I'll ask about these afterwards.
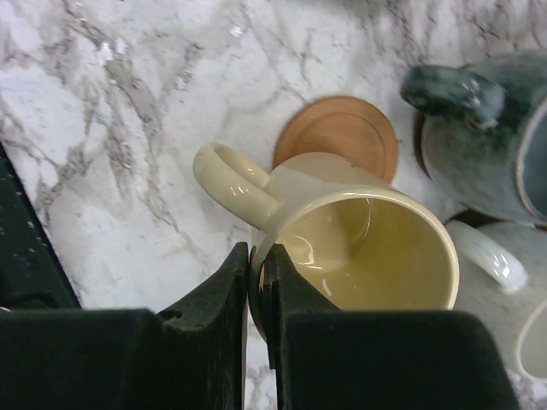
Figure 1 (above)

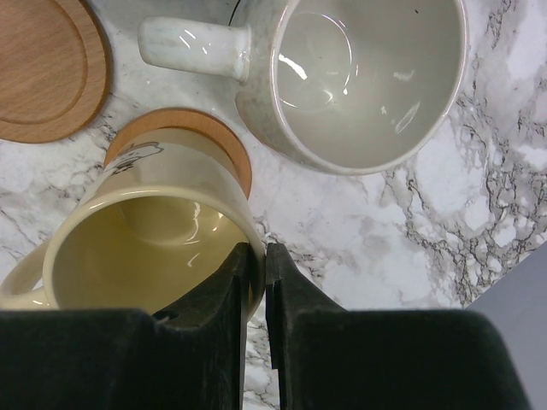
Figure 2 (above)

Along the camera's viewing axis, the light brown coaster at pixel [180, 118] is 194 mm out.
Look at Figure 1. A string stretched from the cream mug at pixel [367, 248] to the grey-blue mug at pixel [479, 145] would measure 78 mm.
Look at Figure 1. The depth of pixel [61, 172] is 209 mm.
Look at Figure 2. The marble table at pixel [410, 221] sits 269 mm from the camera.
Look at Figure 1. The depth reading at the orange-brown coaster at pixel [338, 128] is 225 mm.
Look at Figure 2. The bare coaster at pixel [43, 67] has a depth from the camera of 171 mm.
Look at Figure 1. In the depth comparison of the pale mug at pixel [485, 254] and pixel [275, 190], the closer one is pixel [275, 190].
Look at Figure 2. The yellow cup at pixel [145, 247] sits 189 mm from the camera.
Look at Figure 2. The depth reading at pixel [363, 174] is 137 mm.
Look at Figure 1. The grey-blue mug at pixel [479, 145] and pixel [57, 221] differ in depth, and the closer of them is the grey-blue mug at pixel [479, 145].
